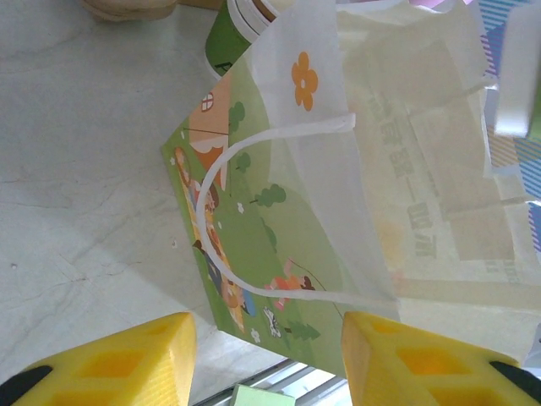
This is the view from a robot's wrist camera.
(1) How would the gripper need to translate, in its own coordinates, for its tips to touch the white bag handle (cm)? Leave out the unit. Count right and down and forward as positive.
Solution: [+3.0, -4.2, +6.7]
